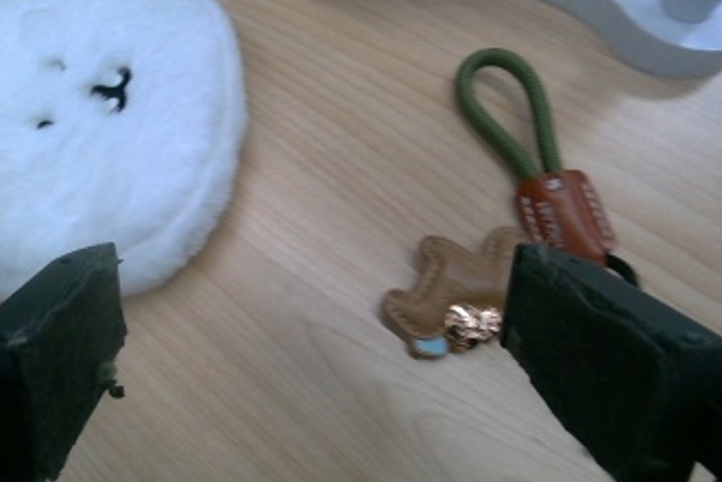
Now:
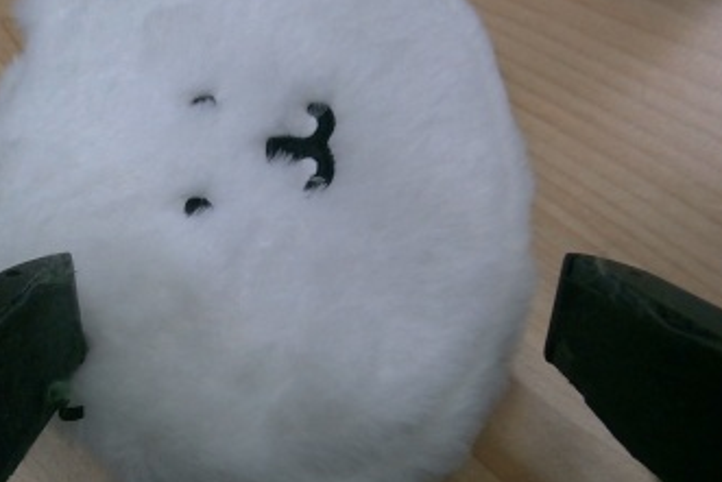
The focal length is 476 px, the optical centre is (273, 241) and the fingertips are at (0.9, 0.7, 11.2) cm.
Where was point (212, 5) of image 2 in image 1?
[66, 9]
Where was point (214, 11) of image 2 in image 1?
[66, 13]
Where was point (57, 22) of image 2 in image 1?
out of view
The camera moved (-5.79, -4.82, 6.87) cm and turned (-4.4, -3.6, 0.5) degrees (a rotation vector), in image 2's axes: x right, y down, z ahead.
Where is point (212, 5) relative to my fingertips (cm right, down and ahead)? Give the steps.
Same point in image 1: (66, 9)
Lens distortion: small
With the camera's turn undone = (66, 9) rotated by (4.4, 3.6, -0.5) degrees = (91, -30)
Parallax in x = 91 - 212 = -121 px
Pixels from centre = 91 - 273 = -182 px
Depth = (focal length * move right - pixels from centre * move ahead) / parallax = (476 * (-5.79) - (-182) * 6.87) / (-121) = (-2756.04 - (-1250.34)) / (-121) = -1505.7 / (-121) = 12.4 cm
Right of the camera = (x - centre x) * depth / focal length = (212 - 273) * 12.4 / 476 = -1.6 cm
Down from the camera = (y - centre y) * depth / focal length = (5 - 241) * 12.4 / 476 = -6.1 cm
From the fingertips = (right, down, depth) - fingertips = (-1.6, -6.1, 12.4) - (0.9, 0.7, 11.2) = (-2.5, -6.8, 1.2) cm
Between the fingers? no
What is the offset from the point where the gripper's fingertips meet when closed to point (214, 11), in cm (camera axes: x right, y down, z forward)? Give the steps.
Same point in image 1: (66, 13)
Lens distortion: small
With the camera's turn undone = (66, 13) rotated by (4.4, 3.6, -0.5) degrees = (91, -25)
Parallax in x = 91 - 214 = -123 px
Pixels from centre = 91 - 273 = -182 px
Depth = (focal length * move right - pixels from centre * move ahead) / parallax = (476 * (-5.79) - (-182) * 6.87) / (-123) = (-2756.04 - (-1250.34)) / (-123) = -1505.7 / (-123) = 12.2 cm
Right of the camera = (x - centre x) * depth / focal length = (214 - 273) * 12.2 / 476 = -1.5 cm
Down from the camera = (y - centre y) * depth / focal length = (11 - 241) * 12.2 / 476 = -5.9 cm
From the fingertips = (right, down, depth) - fingertips = (-1.5, -5.9, 12.2) - (0.9, 0.7, 11.2) = (-2.4, -6.6, 1.0) cm
Between the fingers? no
